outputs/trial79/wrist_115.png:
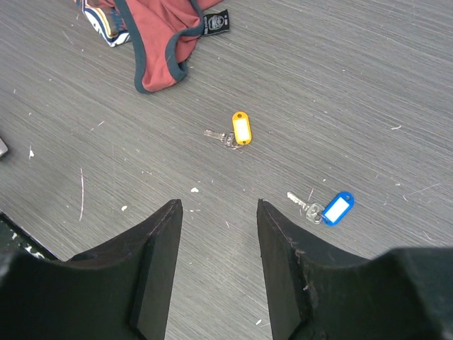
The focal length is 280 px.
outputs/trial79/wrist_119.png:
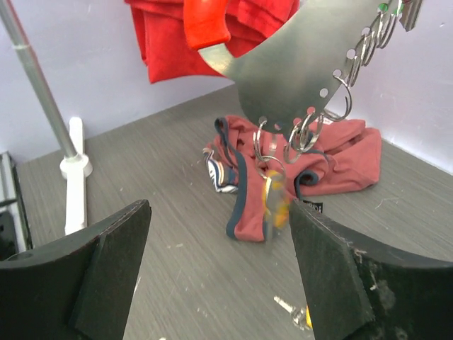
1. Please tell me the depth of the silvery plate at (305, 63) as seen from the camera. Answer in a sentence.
The range from the camera to the silvery plate at (305, 63) is 0.130 meters.
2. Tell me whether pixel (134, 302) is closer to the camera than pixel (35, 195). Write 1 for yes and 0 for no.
1
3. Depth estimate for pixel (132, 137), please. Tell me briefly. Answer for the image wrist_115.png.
The camera is separated from pixel (132, 137) by 0.411 meters.
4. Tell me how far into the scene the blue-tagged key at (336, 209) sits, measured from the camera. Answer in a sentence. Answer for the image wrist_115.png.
The z-distance from the camera to the blue-tagged key at (336, 209) is 0.339 meters.
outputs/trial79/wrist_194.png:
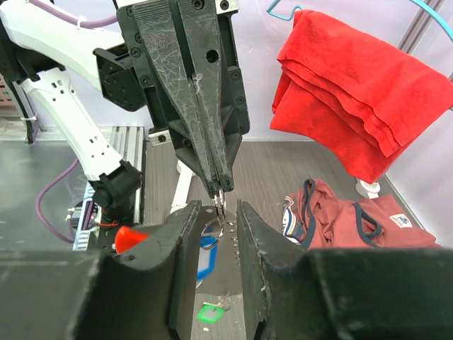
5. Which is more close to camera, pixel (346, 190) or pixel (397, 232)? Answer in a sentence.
Pixel (346, 190) and pixel (397, 232) differ in depth, and the closer of them is pixel (397, 232).
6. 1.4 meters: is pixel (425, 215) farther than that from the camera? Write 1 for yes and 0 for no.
0
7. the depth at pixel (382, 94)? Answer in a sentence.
From the viewpoint of this photo, pixel (382, 94) is 0.497 meters away.
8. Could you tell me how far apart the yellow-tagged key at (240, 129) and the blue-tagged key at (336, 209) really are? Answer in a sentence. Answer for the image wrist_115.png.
Measured in 3D, the distance from the yellow-tagged key at (240, 129) to the blue-tagged key at (336, 209) is 0.158 meters.
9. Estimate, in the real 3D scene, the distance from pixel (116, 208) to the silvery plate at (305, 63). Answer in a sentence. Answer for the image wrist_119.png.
Measured point to point, pixel (116, 208) and the silvery plate at (305, 63) are 0.460 meters apart.
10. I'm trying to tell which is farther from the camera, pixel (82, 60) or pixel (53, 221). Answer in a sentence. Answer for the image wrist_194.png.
Comparing pixel (53, 221) and pixel (82, 60), the more distant object is pixel (53, 221).
